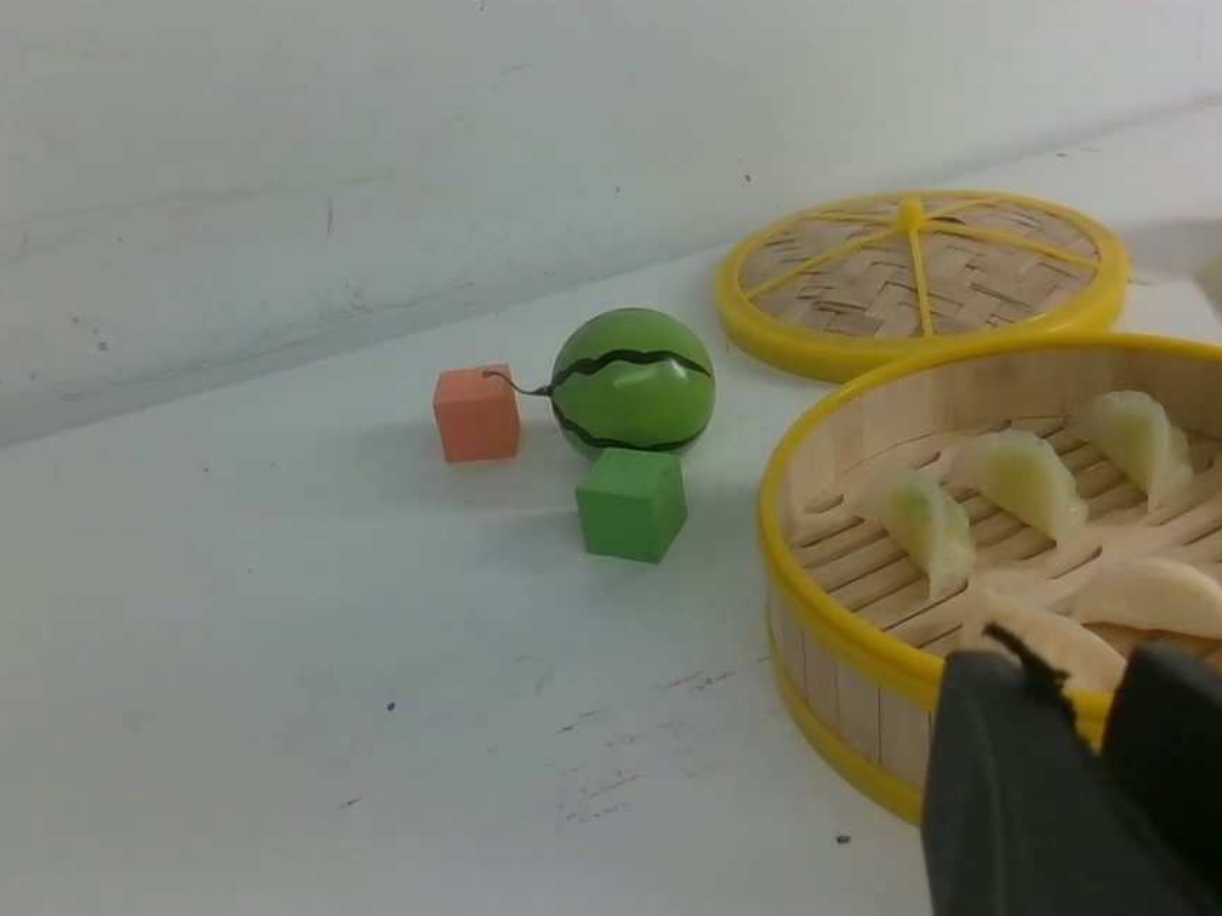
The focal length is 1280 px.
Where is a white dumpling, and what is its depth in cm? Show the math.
Position in the image: (919, 514)
Edges: (901, 548), (956, 502)
Span in the image = √((956 - 901)² + (548 - 502)²) = 72 px
True span ≈ 2.5 cm
Distance = focal length · true span / span in the image = 1280 · 2.5 / 72 = 44.4 cm
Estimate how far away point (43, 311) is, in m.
0.712
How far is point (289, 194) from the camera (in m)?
0.726
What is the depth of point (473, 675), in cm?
49.4
